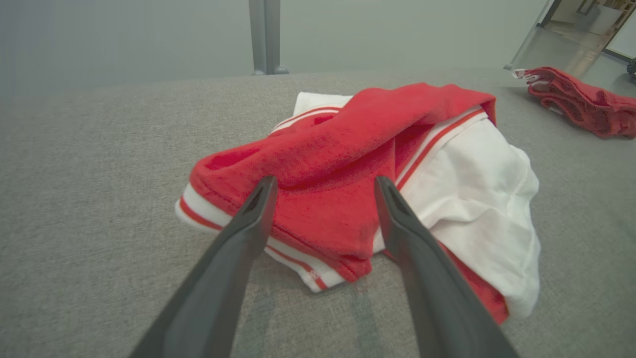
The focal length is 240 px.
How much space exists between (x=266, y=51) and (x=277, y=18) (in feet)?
0.27

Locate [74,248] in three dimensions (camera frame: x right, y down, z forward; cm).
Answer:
(-14.0, 4.5, 13.4)

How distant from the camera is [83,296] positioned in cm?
11.8

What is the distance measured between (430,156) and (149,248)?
178mm

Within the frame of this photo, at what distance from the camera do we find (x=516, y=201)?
0.15m

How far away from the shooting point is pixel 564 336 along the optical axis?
0.14 meters

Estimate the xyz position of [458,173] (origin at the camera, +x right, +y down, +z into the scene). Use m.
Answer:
(0.087, 0.002, 0.149)

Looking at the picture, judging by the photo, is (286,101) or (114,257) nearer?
(114,257)

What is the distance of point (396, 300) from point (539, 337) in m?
0.09

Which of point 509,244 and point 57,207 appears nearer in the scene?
point 509,244

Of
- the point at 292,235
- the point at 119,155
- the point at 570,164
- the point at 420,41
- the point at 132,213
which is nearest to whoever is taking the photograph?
the point at 292,235

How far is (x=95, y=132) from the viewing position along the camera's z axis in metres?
0.21

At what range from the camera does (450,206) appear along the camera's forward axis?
0.14 metres

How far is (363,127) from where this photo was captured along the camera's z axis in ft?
0.42

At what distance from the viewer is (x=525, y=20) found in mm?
836

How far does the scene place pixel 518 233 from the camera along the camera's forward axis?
12.7 centimetres

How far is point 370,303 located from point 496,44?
1.11 metres
